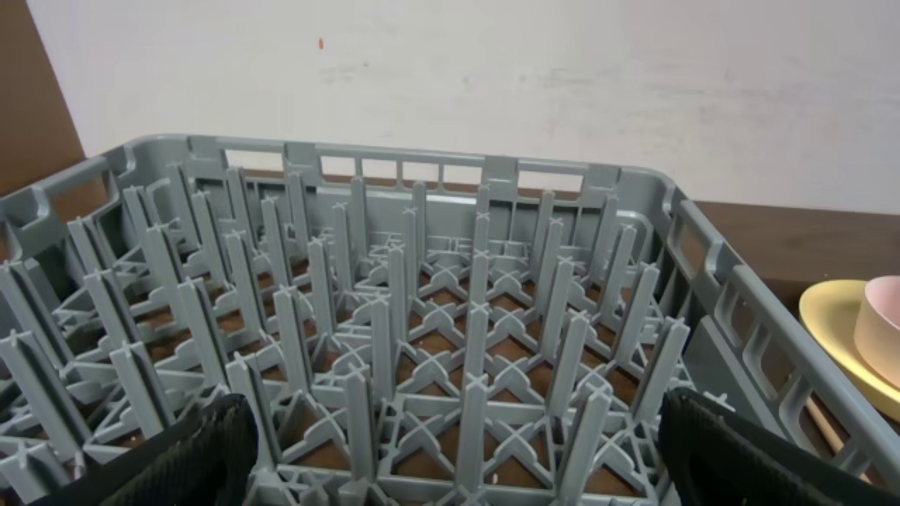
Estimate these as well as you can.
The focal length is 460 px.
Relative to the jaws, the side-to-side position of the small cup is 30.8 centimeters right.
Counting only the direction the gripper points, the small cup is ahead of the jaw tips by 19.9 centimeters.
